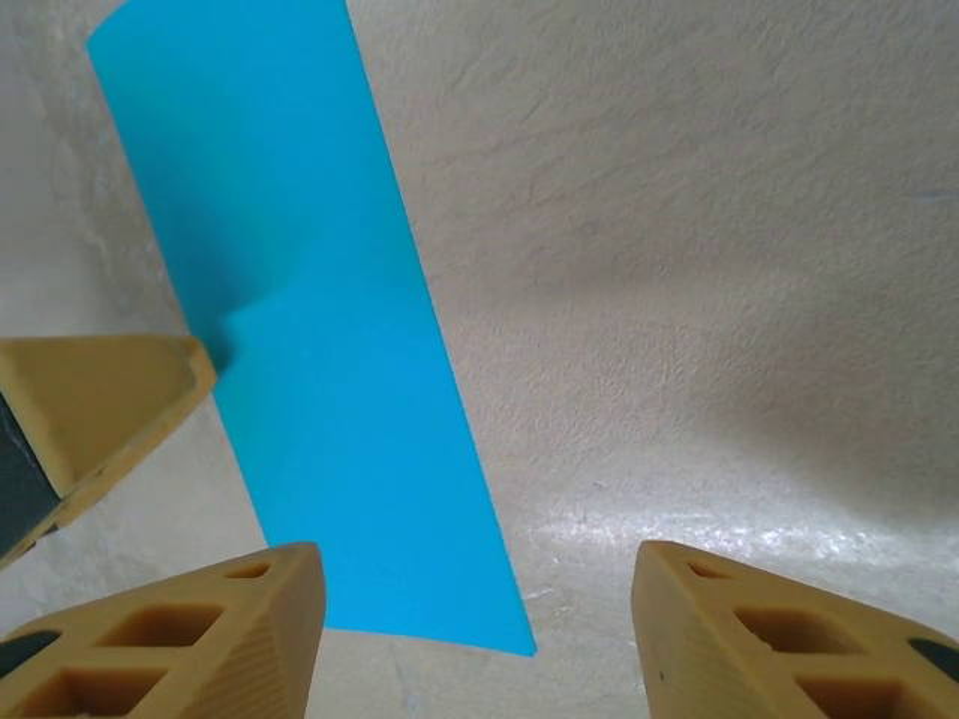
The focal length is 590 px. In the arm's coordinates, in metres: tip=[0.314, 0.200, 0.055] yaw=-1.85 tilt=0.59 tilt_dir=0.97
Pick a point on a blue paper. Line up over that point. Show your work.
Blue paper: at (241, 101)
Going straight down, the gripper lands at: (588, 463)
Error right in the image: about -0.100 m
Error up in the image: about 0.081 m
Image right, in the arm's axes = (cos(yaw), sin(yaw)) = (cos(-1.85), sin(-1.85)) = (-0.276, -0.961)
Image up, in the arm's axes = (-sin(yaw), cos(yaw)) = (0.961, -0.276)
Move = error right * image right + error up * image up = -0.100 * (-0.276, -0.961) + 0.081 * (0.961, -0.276) = (0.105, 0.074) m
New position = tip + move = (0.314, 0.200) + (0.105, 0.074) = (0.419, 0.274) m
Length of the move = sqrt(0.105^2 + 0.074^2) = 0.128 m
Lined up before moving (within 0.02 m)? 0.128 >= 0.02, so no
